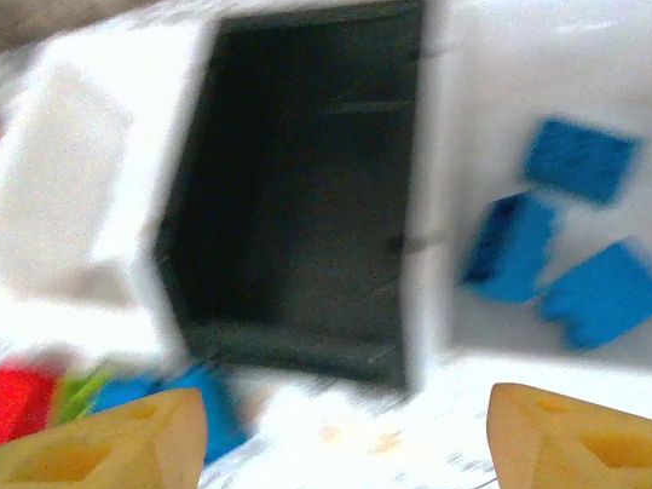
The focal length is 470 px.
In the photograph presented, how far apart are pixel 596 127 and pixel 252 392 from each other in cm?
22.7

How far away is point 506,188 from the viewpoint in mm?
252

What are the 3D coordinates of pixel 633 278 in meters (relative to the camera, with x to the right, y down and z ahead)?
(0.128, 0.014, 0.191)

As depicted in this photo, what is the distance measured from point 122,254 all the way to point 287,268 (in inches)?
4.83

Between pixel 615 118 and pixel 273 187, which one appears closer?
pixel 615 118

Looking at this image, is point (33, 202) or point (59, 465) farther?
point (33, 202)

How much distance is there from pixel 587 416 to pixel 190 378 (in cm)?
20.6

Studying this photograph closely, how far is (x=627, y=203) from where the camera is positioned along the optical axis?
23.0 centimetres

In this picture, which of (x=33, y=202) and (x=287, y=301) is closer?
(x=287, y=301)

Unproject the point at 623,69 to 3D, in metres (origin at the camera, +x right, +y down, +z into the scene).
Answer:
(0.146, -0.086, 0.223)

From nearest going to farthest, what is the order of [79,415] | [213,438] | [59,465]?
[59,465] → [213,438] → [79,415]

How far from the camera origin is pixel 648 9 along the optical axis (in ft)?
0.632

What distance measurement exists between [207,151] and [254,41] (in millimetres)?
70

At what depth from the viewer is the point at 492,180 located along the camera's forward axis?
0.255 meters

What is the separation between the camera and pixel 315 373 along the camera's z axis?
222 mm

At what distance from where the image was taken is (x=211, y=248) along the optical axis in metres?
0.258

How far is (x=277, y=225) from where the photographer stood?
28.7 cm

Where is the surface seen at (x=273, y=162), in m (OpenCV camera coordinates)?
(-0.033, -0.052, 0.303)

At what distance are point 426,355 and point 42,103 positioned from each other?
0.267 m

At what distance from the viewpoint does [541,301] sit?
208 millimetres

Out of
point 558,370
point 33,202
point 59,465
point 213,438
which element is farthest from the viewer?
point 33,202

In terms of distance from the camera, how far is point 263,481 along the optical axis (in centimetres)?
24.6

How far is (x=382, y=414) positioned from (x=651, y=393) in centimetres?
11.8
